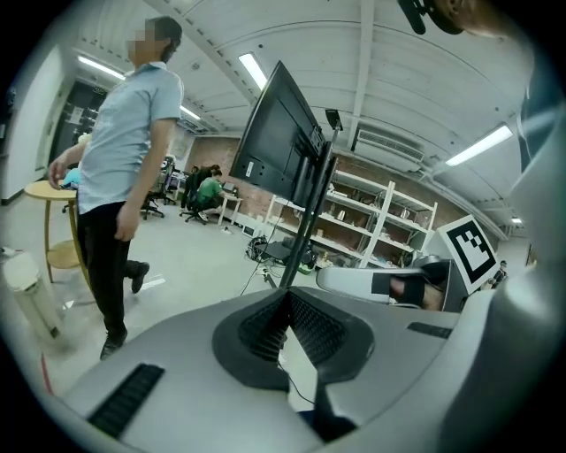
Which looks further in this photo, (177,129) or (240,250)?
(177,129)

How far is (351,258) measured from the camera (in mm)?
2635

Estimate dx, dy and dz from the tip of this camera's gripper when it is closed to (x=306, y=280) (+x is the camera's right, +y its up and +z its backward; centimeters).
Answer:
(33.3, -83.2, -181.3)

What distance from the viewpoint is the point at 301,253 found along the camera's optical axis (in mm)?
1132

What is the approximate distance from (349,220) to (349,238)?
389 mm

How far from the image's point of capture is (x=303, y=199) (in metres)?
0.94

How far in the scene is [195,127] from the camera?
3962 millimetres

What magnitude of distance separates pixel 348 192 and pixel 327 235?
1075 millimetres

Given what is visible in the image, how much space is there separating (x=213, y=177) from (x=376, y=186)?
133.36 inches

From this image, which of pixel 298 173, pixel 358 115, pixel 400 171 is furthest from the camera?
pixel 400 171

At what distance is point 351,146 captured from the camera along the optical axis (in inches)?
100.14

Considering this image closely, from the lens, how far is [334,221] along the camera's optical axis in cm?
229.2

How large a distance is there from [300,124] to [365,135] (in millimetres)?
2087

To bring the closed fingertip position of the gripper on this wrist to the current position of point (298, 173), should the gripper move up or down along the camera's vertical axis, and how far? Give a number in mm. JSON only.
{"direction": "up", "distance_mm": 371}

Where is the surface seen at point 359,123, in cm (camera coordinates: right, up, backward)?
(140.2, 185.4, -194.8)

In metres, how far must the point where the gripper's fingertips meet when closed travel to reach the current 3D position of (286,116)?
0.78

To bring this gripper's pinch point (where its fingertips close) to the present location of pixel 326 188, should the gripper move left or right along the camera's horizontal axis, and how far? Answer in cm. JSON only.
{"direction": "right", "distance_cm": 34.5}

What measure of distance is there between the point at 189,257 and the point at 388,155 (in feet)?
12.08

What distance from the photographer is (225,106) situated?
8.616ft

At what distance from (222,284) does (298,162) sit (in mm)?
1358

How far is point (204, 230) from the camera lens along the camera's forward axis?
247.8cm

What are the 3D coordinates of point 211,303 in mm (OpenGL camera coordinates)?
(-625, -695, -972)

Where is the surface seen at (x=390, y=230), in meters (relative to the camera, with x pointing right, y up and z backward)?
(2.335, -0.167, -2.480)

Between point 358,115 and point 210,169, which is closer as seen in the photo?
point 358,115

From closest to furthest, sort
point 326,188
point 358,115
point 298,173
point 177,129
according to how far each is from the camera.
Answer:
1. point 298,173
2. point 326,188
3. point 358,115
4. point 177,129

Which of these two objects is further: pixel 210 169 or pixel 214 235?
pixel 210 169

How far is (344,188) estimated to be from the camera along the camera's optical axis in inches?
108.97
